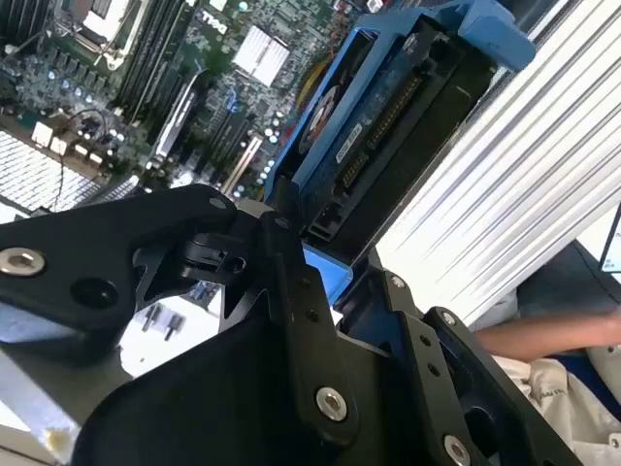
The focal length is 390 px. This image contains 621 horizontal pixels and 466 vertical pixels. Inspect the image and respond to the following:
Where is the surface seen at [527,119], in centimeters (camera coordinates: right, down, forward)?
(24.3, -12.6, 42.5)

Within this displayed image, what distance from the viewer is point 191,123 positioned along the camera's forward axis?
1.391ft

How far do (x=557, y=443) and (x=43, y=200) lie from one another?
0.412m

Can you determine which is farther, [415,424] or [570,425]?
[570,425]

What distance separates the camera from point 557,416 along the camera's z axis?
27.76 inches

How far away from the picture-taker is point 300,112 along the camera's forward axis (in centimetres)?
35.0

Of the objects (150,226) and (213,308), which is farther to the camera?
(213,308)

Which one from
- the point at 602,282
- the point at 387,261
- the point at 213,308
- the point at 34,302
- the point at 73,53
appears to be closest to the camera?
the point at 34,302

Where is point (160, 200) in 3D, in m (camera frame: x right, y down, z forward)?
(-0.037, -0.008, 0.096)

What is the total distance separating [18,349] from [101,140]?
43.5 cm

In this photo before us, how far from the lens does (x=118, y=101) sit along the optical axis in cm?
41.0

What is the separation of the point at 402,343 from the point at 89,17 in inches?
17.56

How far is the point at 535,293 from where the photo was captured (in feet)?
2.999

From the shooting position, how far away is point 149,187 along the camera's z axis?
17.43 inches

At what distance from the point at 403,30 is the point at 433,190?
0.370m

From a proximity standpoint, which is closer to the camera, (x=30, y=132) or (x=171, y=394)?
(x=171, y=394)

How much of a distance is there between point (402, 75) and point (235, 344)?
90mm

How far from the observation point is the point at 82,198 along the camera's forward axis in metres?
0.390

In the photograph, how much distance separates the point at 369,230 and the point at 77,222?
0.276 ft

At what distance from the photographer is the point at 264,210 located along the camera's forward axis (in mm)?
121

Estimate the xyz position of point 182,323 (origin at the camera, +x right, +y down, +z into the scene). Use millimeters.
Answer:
(-197, 142, 593)

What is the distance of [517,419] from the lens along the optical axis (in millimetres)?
85

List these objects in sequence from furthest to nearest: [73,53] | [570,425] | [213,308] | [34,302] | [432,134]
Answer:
[570,425], [73,53], [213,308], [432,134], [34,302]
